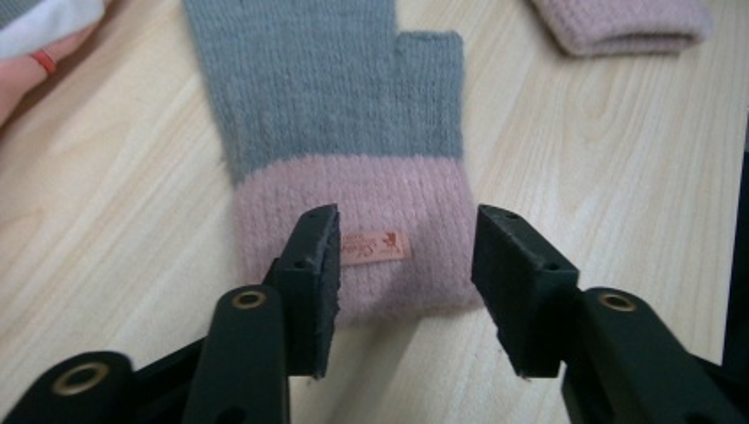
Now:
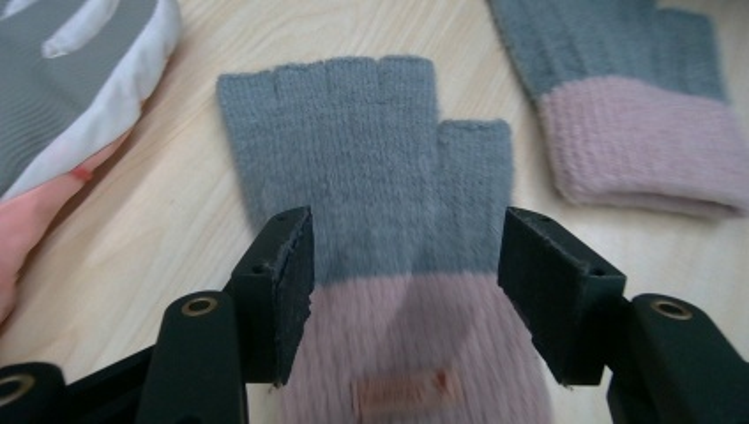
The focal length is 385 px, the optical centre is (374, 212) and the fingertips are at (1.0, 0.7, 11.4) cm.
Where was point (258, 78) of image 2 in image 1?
out of view
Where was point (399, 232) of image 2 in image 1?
[357, 122]
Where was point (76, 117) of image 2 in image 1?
[37, 3]
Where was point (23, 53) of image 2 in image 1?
out of view
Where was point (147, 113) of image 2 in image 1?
[112, 19]
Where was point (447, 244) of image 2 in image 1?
[401, 135]
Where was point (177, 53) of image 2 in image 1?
out of view
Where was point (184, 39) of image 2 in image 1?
out of view
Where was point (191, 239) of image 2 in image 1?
[158, 131]
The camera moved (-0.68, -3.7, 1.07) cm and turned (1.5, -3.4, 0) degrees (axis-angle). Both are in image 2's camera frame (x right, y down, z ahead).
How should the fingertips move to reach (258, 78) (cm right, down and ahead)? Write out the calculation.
In image 1: out of view, so can't triangulate
Depth by eye: about 16.6 cm
Right of the camera = (x - centre x) * depth / focal length = (258 - 374) * 16.6 / 385 = -5.0 cm
Down from the camera = (y - centre y) * depth / focal length = (78 - 212) * 16.6 / 385 = -5.8 cm
Offset = (right, down, depth) - fingertips = (-5.0, -5.8, 16.6) - (1.0, 0.7, 11.4) = (-6.0, -6.5, 5.2) cm
Between the fingers? no
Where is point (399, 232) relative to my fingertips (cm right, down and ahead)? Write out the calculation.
In image 1: (357, 122)
Lens distortion: small
Corrected for the turn = (357, 122) rotated by (-1.5, 3.4, 0) degrees = (380, 133)
Parallax in y = 133 - 232 = -99 px
Pixels from centre = 133 - 212 = -79 px
Depth = (focal length * move down - pixels from centre * move ahead) / parallax = (385 * (-3.7) - (-79) * 1.07) / (-99) = (-1424.5 - (-84.53)) / (-99) = -1339.97 / (-99) = 13.5 cm
Right of the camera = (x - centre x) * depth / focal length = (399 - 374) * 13.5 / 385 = 0.9 cm
Down from the camera = (y - centre y) * depth / focal length = (232 - 212) * 13.5 / 385 = 0.7 cm
Offset = (right, down, depth) - fingertips = (0.9, 0.7, 13.5) - (1.0, 0.7, 11.4) = (-0.1, 0.0, 2.1) cm
Between the fingers? no
